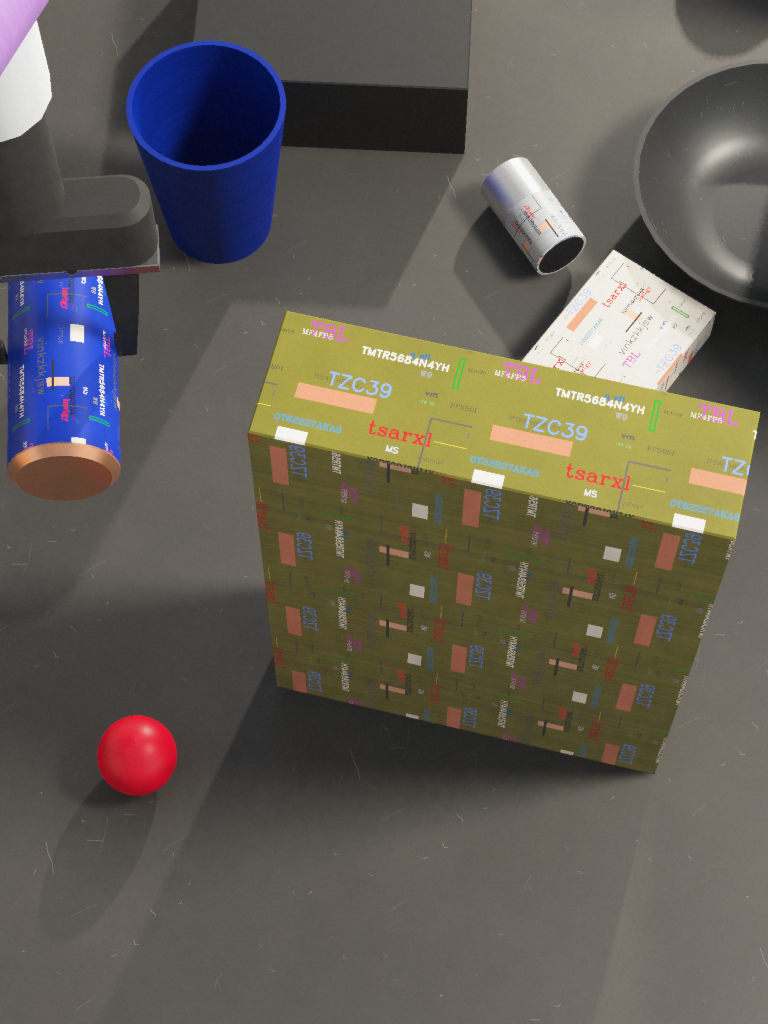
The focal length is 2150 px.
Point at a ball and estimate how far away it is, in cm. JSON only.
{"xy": [137, 755], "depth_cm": 106.0}
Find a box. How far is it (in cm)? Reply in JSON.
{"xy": [626, 328], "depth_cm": 118.2}
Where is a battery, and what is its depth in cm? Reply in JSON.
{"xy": [533, 216], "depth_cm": 120.8}
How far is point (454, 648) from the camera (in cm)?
101.3
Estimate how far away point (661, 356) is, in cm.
117.4
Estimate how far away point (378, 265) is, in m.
1.231
